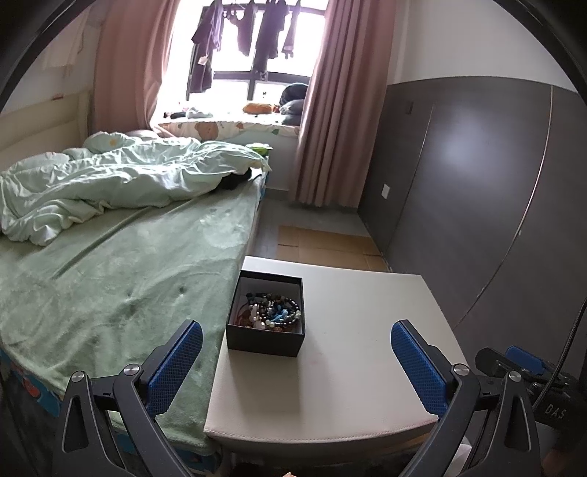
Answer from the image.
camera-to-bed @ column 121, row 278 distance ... 33.9cm.
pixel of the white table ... column 367, row 348
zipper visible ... 0.
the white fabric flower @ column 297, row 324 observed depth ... White fabric flower not found.
